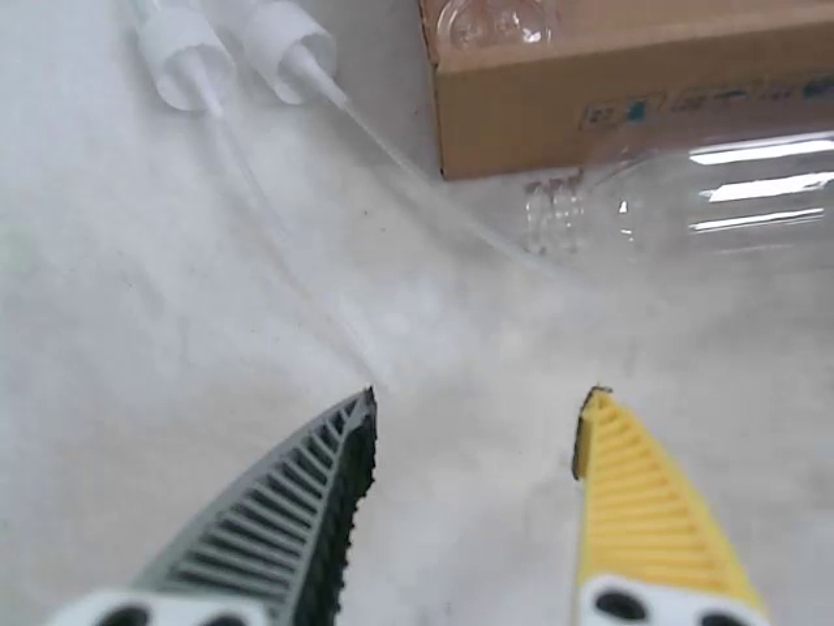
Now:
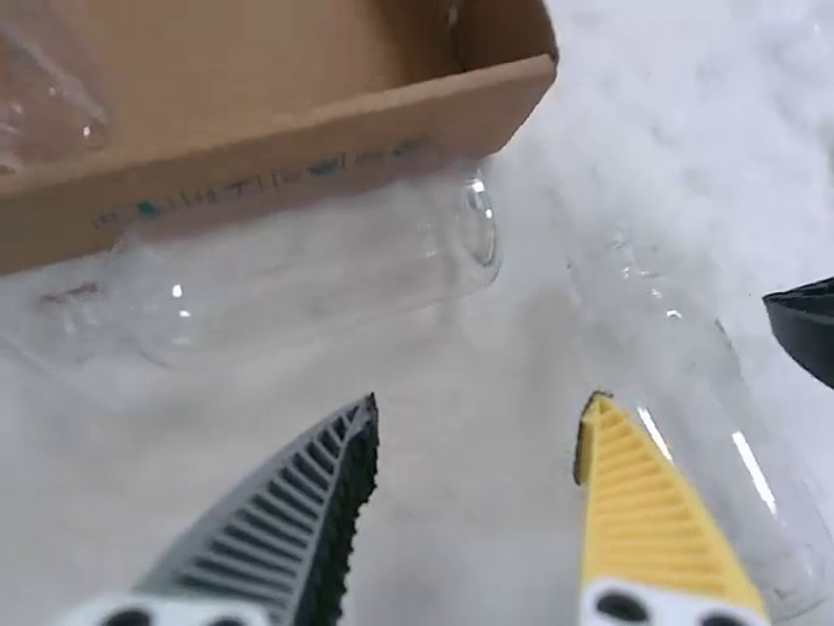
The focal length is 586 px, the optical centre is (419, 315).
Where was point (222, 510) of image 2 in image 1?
on the gripper
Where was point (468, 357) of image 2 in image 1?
out of view
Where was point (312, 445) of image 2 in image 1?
on the gripper
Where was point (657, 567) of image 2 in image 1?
on the gripper
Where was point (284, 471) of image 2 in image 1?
on the gripper
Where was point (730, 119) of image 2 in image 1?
out of view
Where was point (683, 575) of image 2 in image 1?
on the gripper
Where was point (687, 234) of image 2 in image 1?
out of view
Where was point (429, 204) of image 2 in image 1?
out of view
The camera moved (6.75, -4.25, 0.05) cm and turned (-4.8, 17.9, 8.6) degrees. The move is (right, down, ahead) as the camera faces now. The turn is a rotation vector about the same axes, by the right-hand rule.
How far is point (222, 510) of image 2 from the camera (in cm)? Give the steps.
In image 1: it moves with the camera, so can't triangulate
Depth ≈ 9.2 cm
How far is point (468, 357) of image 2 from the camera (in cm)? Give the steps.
In image 1: out of view, so can't triangulate
Depth ≈ 19.3 cm
